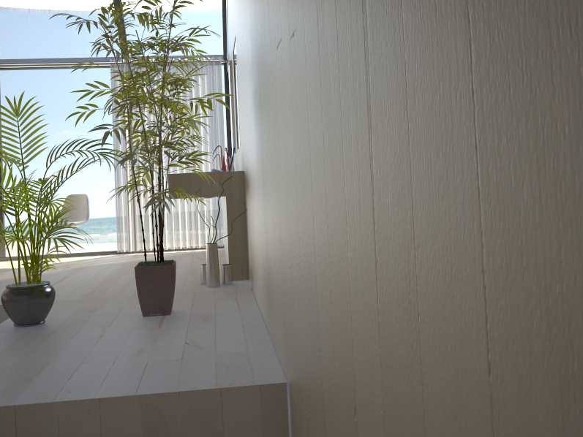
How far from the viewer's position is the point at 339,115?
1.09 m

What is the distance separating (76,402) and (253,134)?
66.2 inches

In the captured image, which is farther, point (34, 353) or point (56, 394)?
point (34, 353)

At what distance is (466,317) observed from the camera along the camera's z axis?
58cm

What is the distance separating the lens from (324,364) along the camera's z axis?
1408 millimetres

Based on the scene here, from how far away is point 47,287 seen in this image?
3.34m

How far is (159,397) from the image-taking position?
7.02 feet

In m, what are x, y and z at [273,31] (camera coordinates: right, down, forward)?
(-0.06, -0.61, 2.08)

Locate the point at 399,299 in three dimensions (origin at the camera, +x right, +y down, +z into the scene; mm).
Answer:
(131, 98, 797)

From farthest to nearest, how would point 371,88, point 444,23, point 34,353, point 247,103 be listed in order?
point 247,103
point 34,353
point 371,88
point 444,23

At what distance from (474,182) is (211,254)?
152 inches

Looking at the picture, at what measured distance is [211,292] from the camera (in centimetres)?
414

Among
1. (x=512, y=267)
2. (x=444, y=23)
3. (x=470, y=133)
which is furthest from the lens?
(x=444, y=23)

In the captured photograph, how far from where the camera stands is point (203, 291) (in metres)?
4.22

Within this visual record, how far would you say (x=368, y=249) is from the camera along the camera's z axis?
0.94 meters

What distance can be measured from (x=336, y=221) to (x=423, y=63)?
550 mm

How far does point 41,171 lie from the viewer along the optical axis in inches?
651

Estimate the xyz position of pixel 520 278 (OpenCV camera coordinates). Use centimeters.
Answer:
(17, 4, 47)

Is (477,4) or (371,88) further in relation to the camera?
(371,88)

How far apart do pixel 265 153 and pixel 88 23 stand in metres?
1.27

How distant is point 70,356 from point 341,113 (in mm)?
2004

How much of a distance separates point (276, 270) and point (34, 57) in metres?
16.0

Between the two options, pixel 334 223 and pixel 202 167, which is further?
pixel 202 167
